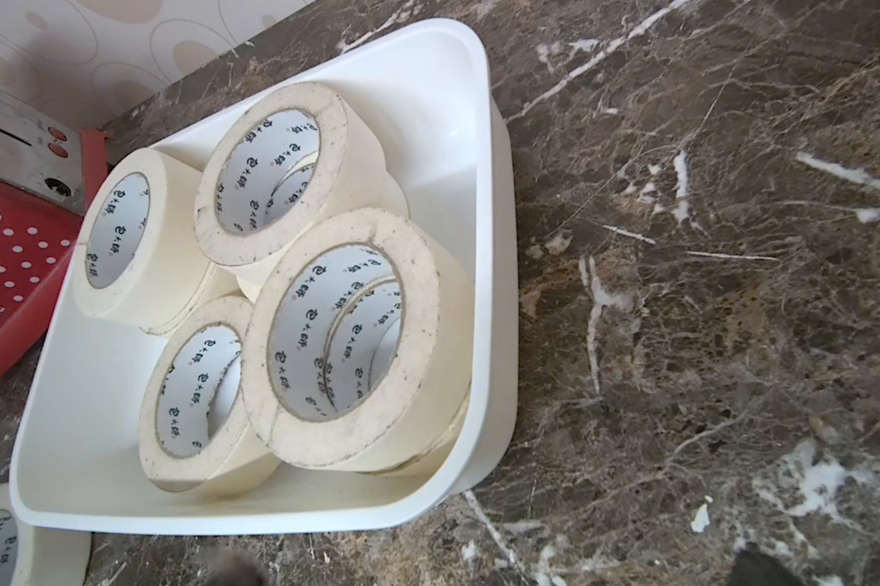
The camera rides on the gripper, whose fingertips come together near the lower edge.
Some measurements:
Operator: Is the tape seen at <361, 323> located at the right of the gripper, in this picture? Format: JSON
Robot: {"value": false}
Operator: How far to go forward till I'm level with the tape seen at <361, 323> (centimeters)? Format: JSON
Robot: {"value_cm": 18.1}
